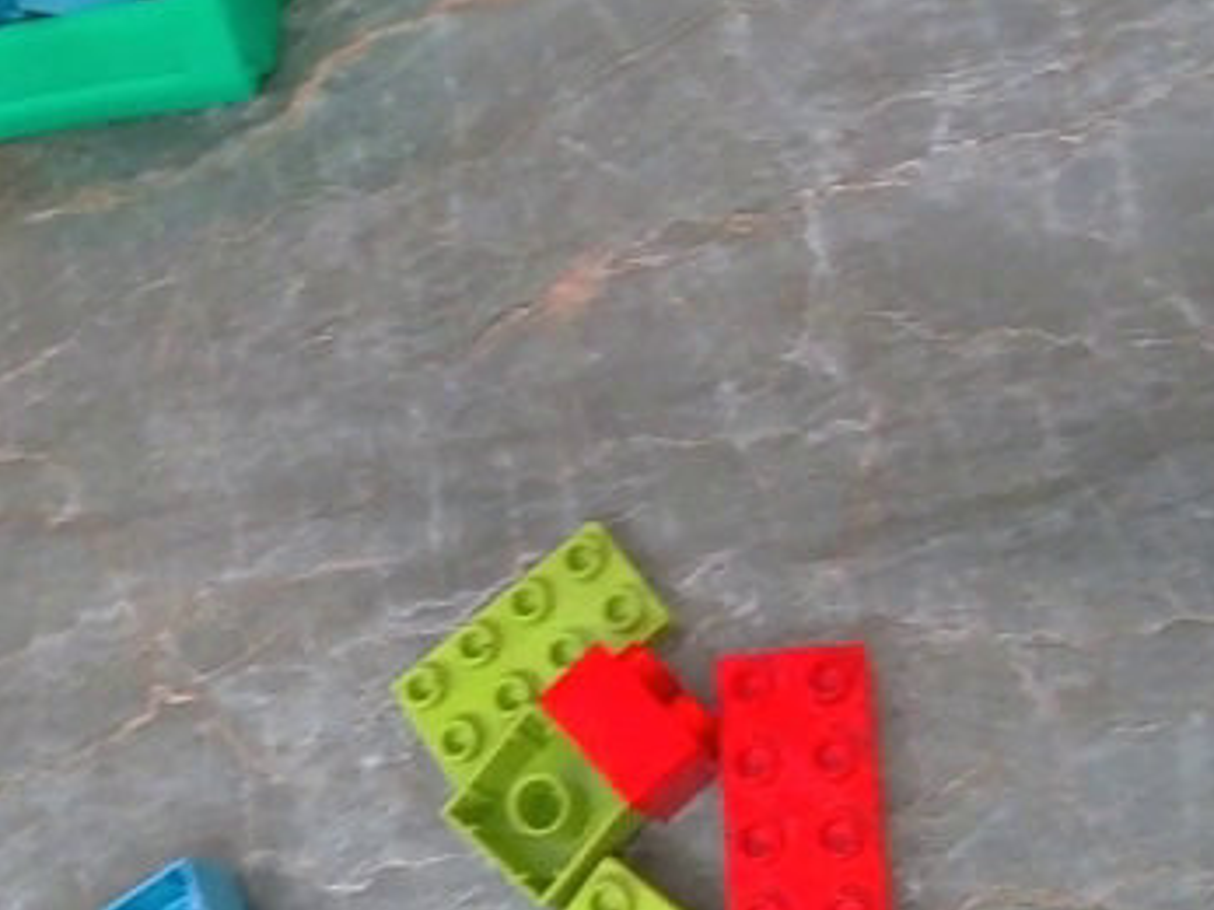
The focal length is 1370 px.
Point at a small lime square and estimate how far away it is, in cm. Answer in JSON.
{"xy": [537, 810], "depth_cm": 30.4}
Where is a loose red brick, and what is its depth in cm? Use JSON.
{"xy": [806, 799], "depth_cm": 27.9}
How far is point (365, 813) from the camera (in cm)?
33.5
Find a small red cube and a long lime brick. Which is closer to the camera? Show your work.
Small red cube: at (627, 726), depth ≈ 28.5 cm
Long lime brick: at (530, 652), depth ≈ 32.0 cm
Depths: 28.5 < 32.0
Closer: small red cube
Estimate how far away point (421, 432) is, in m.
0.356
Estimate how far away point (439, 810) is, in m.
0.328
